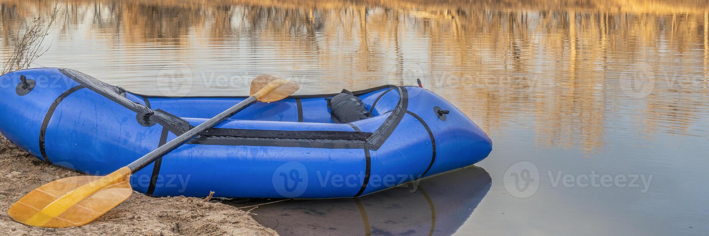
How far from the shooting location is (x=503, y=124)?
5.98 m

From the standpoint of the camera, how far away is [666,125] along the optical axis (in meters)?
5.95

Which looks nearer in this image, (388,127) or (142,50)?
(388,127)

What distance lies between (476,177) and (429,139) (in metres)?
0.67

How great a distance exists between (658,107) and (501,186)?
9.64ft

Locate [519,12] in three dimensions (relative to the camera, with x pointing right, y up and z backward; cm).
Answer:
(438, 281, -1749)

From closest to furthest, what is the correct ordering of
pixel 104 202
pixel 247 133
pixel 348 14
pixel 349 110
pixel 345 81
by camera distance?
pixel 104 202 → pixel 247 133 → pixel 349 110 → pixel 345 81 → pixel 348 14

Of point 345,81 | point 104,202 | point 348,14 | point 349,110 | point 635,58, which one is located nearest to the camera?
point 104,202

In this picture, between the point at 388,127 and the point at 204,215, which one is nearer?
the point at 204,215

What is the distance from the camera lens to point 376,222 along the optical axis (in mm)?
3914

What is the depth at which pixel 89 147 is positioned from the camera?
156 inches

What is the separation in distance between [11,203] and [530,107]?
4883 millimetres

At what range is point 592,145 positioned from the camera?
5367 millimetres

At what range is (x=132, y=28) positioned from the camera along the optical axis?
13.4 metres

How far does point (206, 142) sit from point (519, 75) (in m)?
5.44

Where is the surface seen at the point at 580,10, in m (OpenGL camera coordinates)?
(6.23, 2.97, -18.27)

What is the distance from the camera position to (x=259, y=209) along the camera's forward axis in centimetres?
400

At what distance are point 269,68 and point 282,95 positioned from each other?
12.3ft

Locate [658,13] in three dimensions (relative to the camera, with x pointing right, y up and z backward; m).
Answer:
(7.90, 2.73, -17.31)

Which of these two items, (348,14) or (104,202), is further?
(348,14)

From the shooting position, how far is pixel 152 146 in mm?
3892

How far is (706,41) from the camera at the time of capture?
11861mm

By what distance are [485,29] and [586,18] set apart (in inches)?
147
